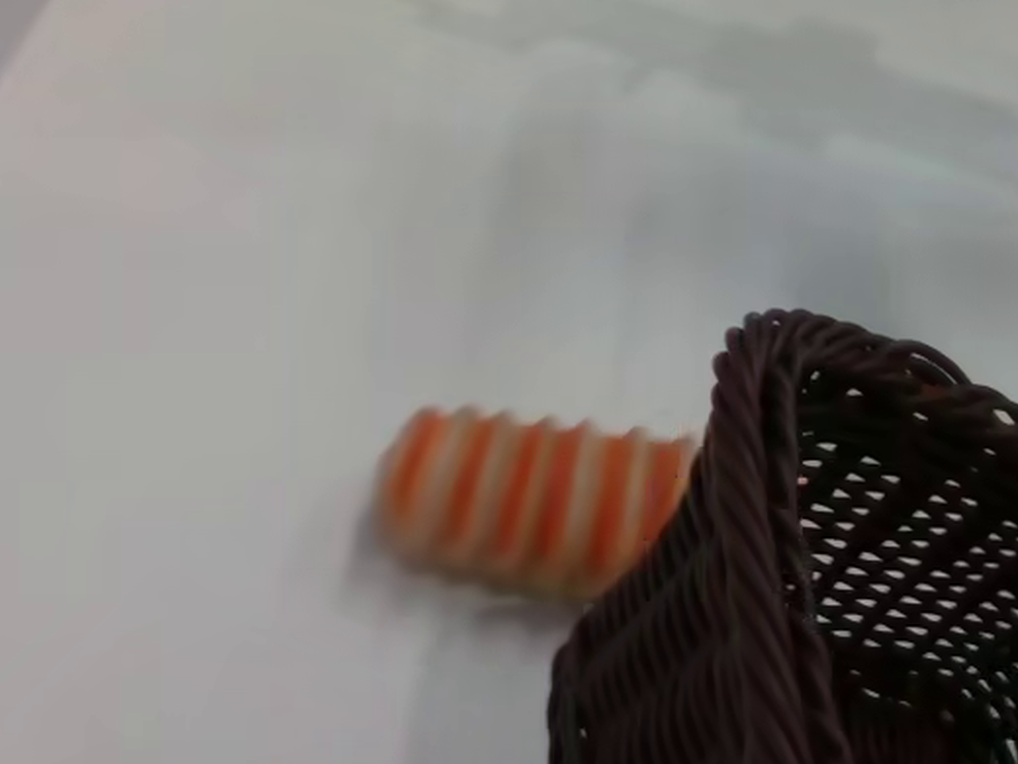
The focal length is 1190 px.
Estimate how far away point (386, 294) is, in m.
0.537
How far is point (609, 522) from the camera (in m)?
0.437
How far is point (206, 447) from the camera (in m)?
0.481
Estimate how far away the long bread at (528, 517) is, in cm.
46.5
